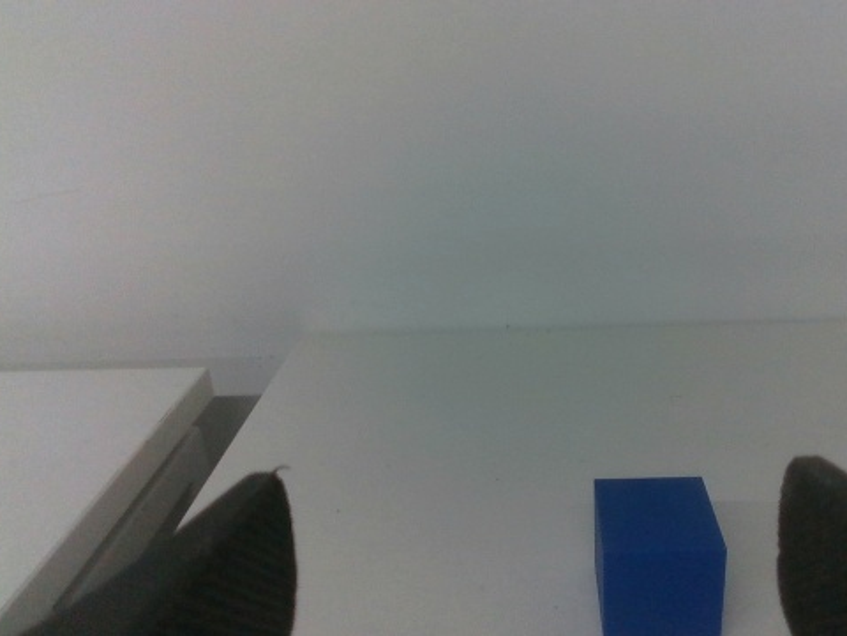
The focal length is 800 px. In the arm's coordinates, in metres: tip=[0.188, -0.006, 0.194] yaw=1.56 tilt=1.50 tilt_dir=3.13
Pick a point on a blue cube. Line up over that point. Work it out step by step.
Blue cube: pixel (659, 555)
Spot straight below the gripper: below the picture
Offset right in the picture ≈ 0.054 m
Offset up in the picture ≈ 0.151 m
Picture right, in the arm's axes = (cos(yaw), sin(yaw)) = (cos(1.56), sin(1.56)) = (0.011, 1.000)
Picture up, in the arm's axes = (-sin(yaw), cos(yaw)) = (-1.000, 0.011)
Move = offset right × picture right + offset up × picture up = 0.054 × (0.011, 1.000) + 0.151 × (-1.000, 0.011) = (-0.150, 0.056) m
Target = tip + move = (0.188, -0.006) + (-0.150, 0.056) = (0.038, 0.050) m
Distance to move = √((-0.150)² + 0.056²) = 0.160 m
Already lined up (within 0.02 m)? 0.160 ≥ 0.02, so no
